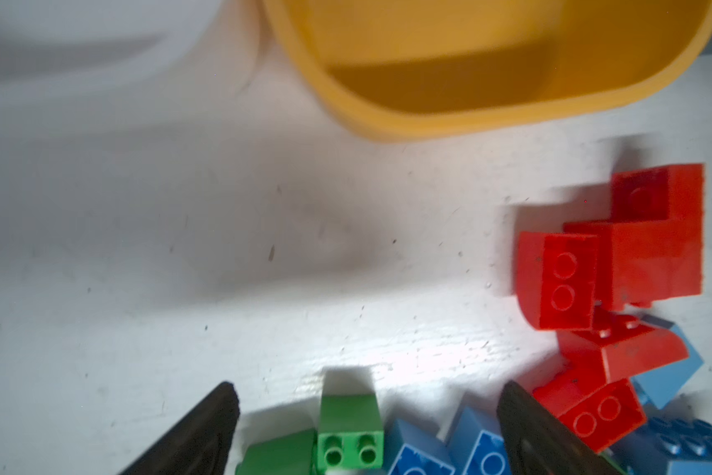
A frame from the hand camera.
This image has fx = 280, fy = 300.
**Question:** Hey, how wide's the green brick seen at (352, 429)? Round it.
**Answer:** Approx. 3 cm.

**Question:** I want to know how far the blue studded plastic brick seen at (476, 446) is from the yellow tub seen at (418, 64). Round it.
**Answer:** Approx. 19 cm.

